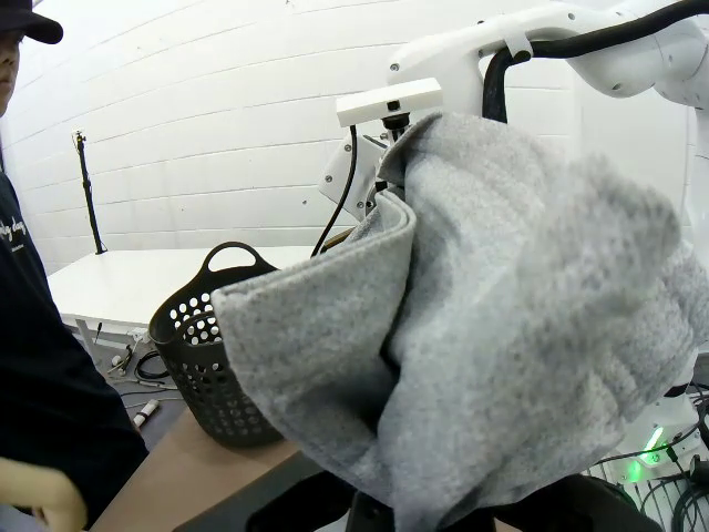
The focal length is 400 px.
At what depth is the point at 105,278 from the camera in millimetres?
1246

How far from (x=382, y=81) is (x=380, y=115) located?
143.6 centimetres

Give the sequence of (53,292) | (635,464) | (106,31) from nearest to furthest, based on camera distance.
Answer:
(635,464) < (53,292) < (106,31)

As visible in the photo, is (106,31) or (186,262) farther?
(106,31)

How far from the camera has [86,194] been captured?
59.54 inches

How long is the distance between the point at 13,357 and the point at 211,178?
159.1cm

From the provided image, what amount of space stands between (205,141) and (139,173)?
0.471 metres

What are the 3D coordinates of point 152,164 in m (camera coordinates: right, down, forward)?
(-1.047, -0.556, 1.856)

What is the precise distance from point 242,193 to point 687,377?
1790 mm

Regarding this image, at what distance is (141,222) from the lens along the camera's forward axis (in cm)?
198.7

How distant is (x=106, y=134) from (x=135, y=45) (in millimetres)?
525

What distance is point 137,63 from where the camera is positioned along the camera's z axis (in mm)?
1680

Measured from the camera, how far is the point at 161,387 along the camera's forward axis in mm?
1990

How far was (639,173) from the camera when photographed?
1.309m

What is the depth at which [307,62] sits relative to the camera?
1.558 m

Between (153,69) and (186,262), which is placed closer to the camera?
(186,262)

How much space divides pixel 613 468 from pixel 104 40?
8.867 ft

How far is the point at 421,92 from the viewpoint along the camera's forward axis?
0.874 feet

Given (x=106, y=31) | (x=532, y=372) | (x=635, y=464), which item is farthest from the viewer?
(x=106, y=31)

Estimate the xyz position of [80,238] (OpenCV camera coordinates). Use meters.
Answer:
(-1.765, -0.210, 2.164)

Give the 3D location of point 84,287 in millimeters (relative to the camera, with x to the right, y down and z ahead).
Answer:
(-948, 58, 1192)

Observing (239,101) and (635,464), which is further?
(239,101)

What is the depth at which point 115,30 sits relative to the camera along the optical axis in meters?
1.619
